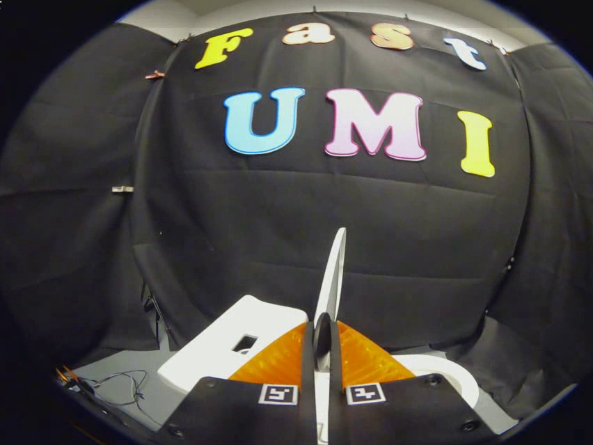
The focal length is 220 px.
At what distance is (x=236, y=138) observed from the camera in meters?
0.84

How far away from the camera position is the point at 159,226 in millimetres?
988

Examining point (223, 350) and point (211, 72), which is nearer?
point (223, 350)

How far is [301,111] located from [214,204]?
1.847 feet

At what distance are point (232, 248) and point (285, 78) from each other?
0.86m

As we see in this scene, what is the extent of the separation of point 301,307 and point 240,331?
21.71 inches

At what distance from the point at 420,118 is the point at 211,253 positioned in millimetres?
1105

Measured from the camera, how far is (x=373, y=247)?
2.702 feet

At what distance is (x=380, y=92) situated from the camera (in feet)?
2.23

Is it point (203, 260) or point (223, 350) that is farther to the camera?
point (203, 260)

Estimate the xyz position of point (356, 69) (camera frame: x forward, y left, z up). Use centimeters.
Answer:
(67.3, -21.5, 71.5)

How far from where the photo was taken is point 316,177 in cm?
81.6

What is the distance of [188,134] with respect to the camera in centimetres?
86.7

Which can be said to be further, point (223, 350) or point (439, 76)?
point (439, 76)

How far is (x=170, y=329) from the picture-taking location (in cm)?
103.9

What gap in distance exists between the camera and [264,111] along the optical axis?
791mm

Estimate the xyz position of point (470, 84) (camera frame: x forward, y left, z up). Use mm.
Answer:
(551, -729, 714)

